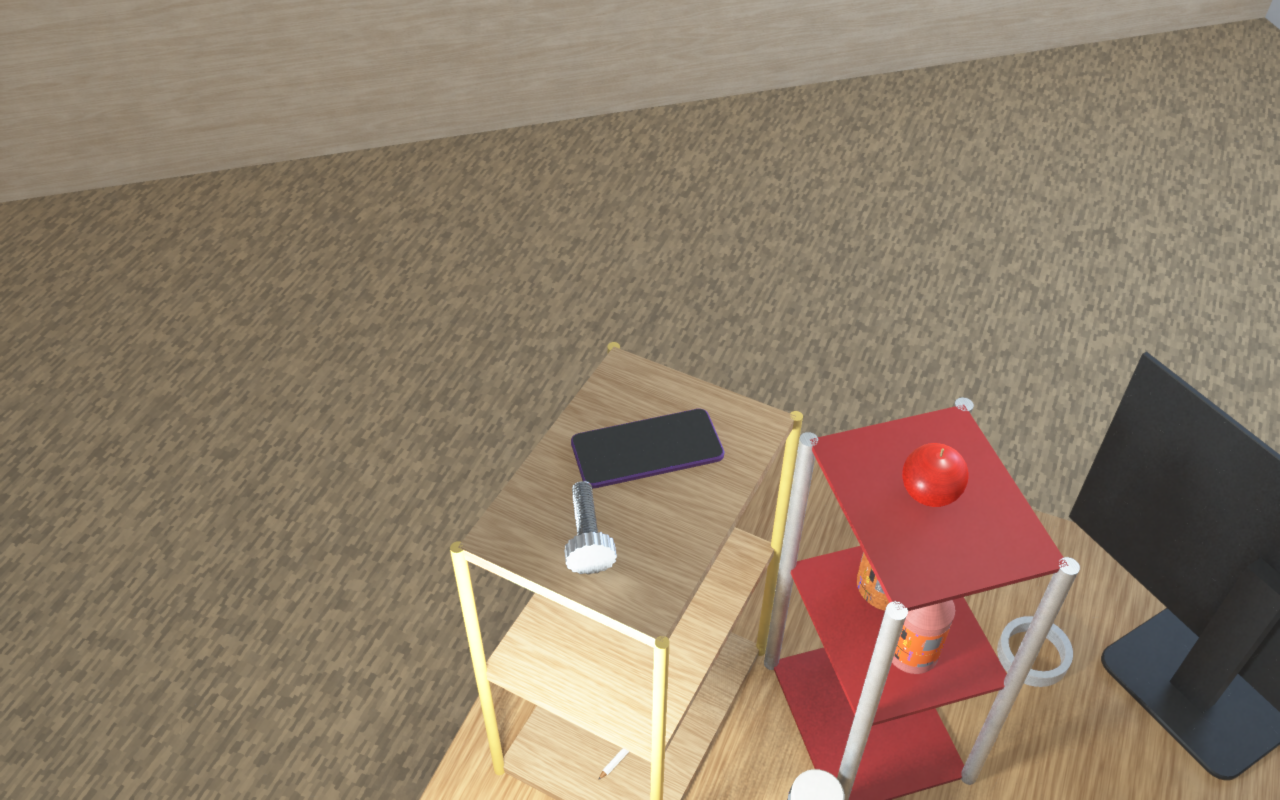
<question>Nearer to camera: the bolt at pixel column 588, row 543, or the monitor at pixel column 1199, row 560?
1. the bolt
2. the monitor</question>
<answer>1.</answer>
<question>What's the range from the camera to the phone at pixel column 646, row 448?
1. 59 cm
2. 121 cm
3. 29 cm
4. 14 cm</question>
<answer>2.</answer>
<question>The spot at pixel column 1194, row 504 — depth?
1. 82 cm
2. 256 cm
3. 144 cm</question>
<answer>3.</answer>
